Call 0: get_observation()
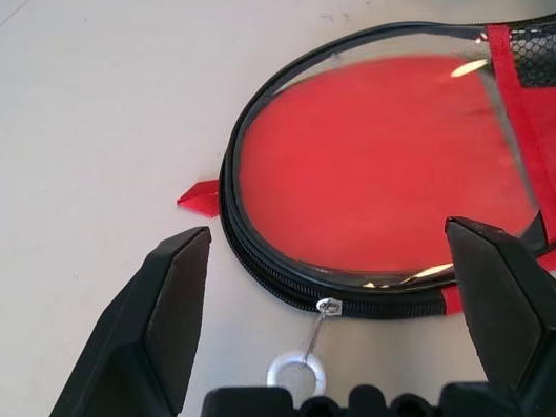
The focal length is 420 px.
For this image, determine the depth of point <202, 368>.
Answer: 192 mm
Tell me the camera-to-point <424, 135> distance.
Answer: 236 mm
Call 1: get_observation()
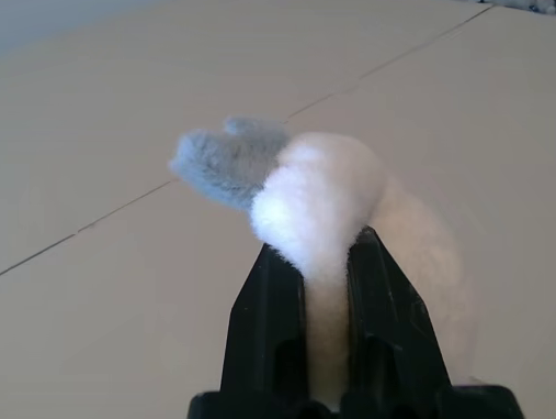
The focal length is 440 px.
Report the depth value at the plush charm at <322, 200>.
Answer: 105 mm
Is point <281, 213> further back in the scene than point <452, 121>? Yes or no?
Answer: no
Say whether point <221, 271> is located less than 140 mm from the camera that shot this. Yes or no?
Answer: no
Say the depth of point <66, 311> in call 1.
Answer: 277 mm
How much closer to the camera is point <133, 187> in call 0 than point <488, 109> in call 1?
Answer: 146 mm
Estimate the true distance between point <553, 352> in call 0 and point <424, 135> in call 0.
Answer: 180 mm
